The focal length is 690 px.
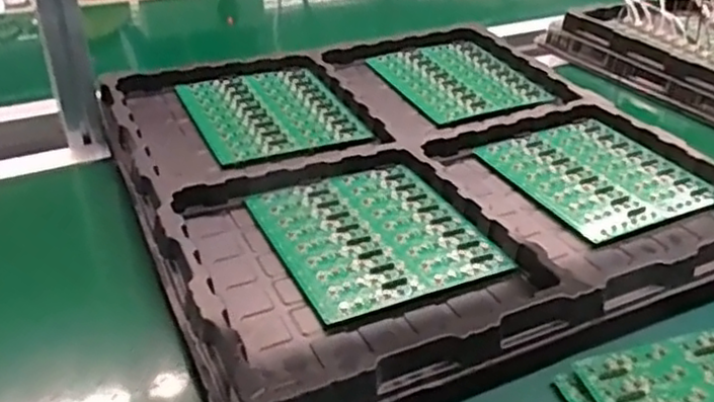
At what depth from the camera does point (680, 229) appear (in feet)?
2.059

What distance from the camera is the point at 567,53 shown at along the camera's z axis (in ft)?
3.483

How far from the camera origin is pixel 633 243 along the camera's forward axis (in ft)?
1.999

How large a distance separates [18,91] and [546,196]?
41.86 inches

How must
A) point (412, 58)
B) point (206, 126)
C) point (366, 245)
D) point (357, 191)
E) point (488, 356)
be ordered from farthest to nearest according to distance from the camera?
point (412, 58) → point (206, 126) → point (357, 191) → point (366, 245) → point (488, 356)

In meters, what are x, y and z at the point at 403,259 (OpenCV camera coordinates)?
(0.039, 0.049, 0.574)

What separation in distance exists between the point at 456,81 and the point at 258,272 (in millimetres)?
432

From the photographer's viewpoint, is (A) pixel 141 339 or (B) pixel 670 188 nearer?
(B) pixel 670 188

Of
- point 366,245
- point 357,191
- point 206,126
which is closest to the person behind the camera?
point 366,245

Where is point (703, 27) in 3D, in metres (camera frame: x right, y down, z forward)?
(0.488, -0.244, 0.958)

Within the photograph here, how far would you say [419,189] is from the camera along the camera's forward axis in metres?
0.675

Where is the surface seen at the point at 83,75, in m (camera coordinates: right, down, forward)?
(-0.304, -0.140, 0.782)

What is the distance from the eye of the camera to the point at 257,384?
43.9 centimetres

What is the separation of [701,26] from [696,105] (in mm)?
142

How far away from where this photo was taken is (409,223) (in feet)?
2.047

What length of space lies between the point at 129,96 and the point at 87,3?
0.542m

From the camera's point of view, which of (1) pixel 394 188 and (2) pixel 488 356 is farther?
(1) pixel 394 188

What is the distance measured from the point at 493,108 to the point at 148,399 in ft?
2.247

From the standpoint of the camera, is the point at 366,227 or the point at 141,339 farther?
the point at 141,339

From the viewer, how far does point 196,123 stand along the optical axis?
0.784m

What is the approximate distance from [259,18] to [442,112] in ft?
2.392

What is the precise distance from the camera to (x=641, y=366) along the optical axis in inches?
19.71

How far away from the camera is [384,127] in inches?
29.69
